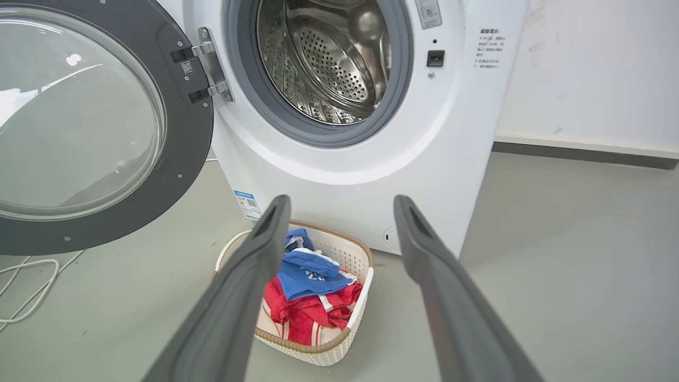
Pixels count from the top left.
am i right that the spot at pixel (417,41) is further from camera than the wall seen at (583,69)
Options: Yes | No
No

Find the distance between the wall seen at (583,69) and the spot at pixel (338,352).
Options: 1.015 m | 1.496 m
1.015 m

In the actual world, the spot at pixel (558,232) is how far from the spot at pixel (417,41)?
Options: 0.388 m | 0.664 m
0.664 m

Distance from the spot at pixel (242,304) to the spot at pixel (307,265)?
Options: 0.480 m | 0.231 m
0.480 m

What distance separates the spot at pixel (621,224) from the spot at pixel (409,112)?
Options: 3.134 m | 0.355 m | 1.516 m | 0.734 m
0.734 m

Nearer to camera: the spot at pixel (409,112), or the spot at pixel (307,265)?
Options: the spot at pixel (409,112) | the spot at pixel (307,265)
the spot at pixel (409,112)

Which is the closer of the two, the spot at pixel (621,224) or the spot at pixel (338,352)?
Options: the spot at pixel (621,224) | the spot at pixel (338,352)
the spot at pixel (338,352)

